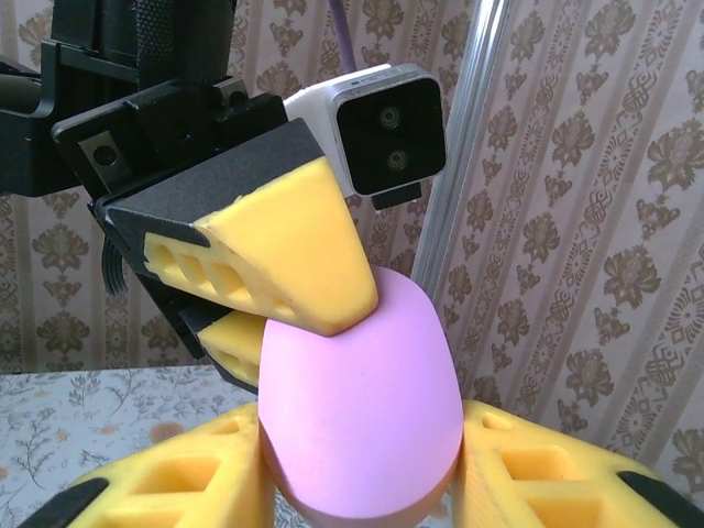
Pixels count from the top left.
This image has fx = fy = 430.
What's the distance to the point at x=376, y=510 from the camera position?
approximately 0.070 metres
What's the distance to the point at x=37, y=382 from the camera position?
approximately 0.568 metres
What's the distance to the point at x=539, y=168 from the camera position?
approximately 0.618 metres
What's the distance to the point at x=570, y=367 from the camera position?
approximately 0.557 metres
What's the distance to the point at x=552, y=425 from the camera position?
approximately 0.576 metres
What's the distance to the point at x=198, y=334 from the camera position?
approximately 0.137 metres
